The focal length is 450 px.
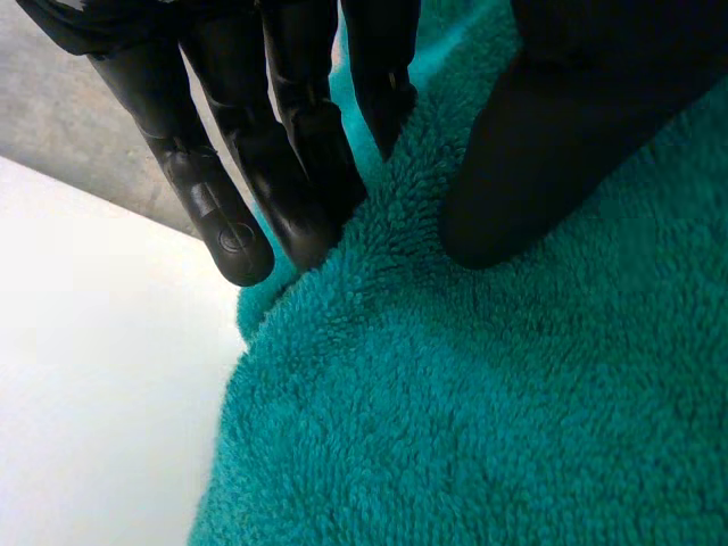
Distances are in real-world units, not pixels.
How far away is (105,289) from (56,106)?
23.1 centimetres

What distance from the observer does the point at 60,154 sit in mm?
458

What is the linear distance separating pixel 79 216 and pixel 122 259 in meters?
0.074

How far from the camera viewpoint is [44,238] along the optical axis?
0.360 metres

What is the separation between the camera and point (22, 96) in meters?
0.429

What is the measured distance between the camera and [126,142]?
47.1 cm

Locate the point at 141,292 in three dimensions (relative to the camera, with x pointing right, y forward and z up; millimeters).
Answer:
(-181, 361, -13)

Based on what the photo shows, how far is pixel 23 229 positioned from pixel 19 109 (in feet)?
0.525

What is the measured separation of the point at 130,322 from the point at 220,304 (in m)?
0.093

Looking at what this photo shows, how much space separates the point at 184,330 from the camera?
0.344 meters

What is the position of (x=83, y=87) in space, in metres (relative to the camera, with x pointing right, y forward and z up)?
(-0.280, 0.439, 0.189)

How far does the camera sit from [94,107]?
1.474 ft

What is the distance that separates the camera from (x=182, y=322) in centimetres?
35.2

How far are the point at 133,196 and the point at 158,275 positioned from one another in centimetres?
15.0

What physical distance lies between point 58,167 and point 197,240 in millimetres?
155

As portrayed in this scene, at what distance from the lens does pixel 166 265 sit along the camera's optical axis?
42.2 cm

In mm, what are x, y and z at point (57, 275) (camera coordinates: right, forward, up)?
(-228, 328, 1)

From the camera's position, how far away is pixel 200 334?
0.346 m
